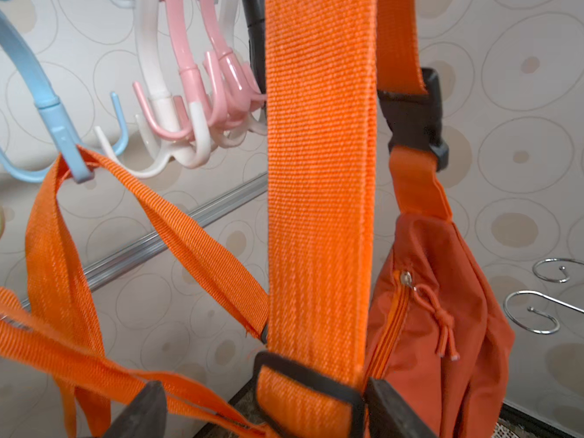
Give the end-effector-frame move to the blue hook at (49, 105), all three parts.
10.8 cm to the left, 7.4 cm up, 9.4 cm forward

Would you say the orange strap at (322, 52) is less than 7.2 cm from the gripper's fingertips?
no

